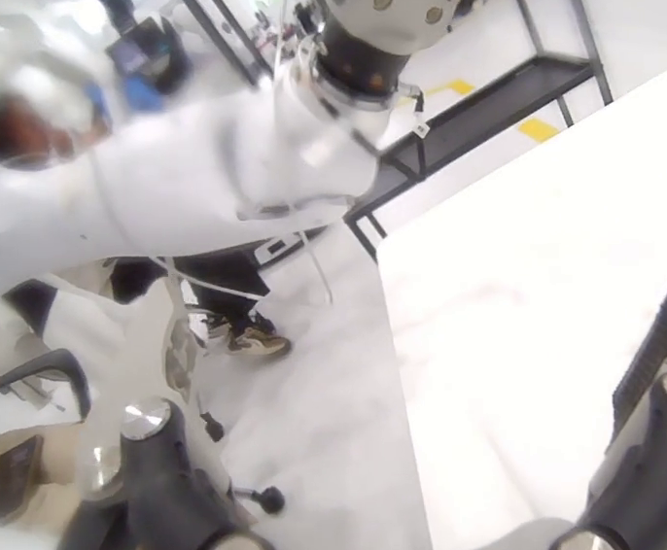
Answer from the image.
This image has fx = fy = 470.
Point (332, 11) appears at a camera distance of 0.271 m.
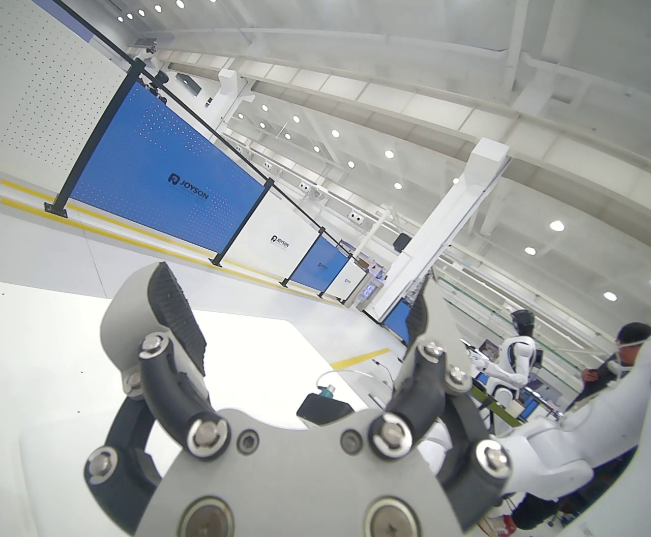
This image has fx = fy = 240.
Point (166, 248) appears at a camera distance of 2.226 m.
